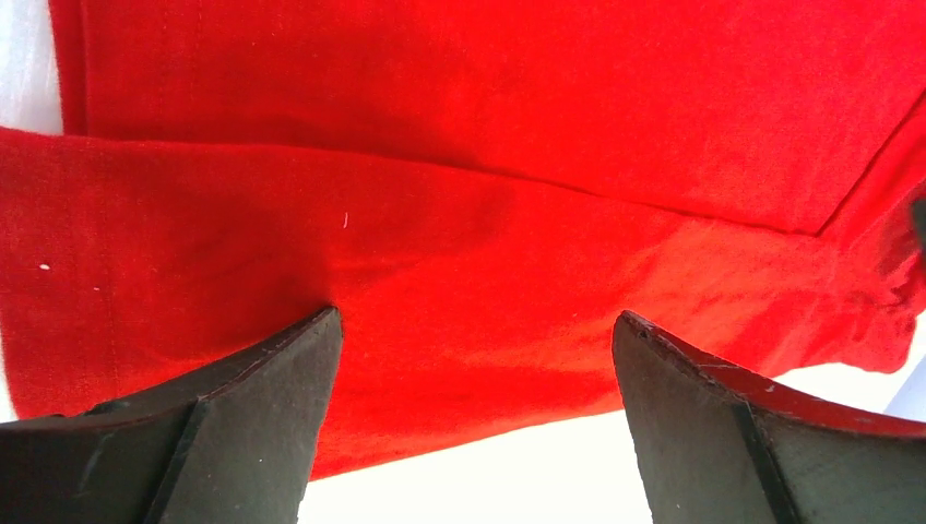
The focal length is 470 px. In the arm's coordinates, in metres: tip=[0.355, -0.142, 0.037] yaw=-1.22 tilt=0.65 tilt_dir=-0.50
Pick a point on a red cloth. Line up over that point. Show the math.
Red cloth: at (490, 171)
Spot straight below the gripper: (439, 292)
Error right in the picture ~ 0.022 m
Error up in the picture ~ 0.040 m
Picture right, in the arm's axes = (cos(yaw), sin(yaw)) = (cos(-1.22), sin(-1.22)) = (0.344, -0.939)
Picture up, in the arm's axes = (-sin(yaw), cos(yaw)) = (0.939, 0.344)
Move = error right * picture right + error up * picture up = 0.022 * (0.344, -0.939) + 0.040 * (0.939, 0.344) = (0.045, -0.007) m
Goal = tip + move = (0.355, -0.142) + (0.045, -0.007) = (0.400, -0.149) m
Distance to move = sqrt(0.045**2 + (-0.007)**2) = 0.046 m
Lined up to begin with (within 0.02 m)? 0.046 >= 0.02, so no
